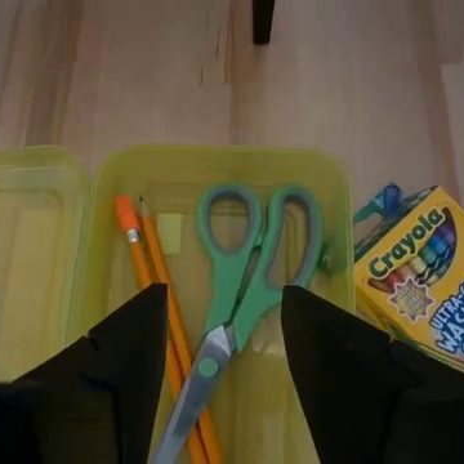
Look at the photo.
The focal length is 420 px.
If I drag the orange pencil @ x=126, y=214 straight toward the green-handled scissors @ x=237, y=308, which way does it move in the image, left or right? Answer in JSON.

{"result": "right"}

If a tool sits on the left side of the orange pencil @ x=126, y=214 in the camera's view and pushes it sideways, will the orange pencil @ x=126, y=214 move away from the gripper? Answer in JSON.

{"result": "no"}

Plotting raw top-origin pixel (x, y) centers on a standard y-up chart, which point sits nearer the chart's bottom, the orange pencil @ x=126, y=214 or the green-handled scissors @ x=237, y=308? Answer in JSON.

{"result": "the orange pencil"}

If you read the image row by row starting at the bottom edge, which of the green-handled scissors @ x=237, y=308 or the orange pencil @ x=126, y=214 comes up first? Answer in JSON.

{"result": "the green-handled scissors"}

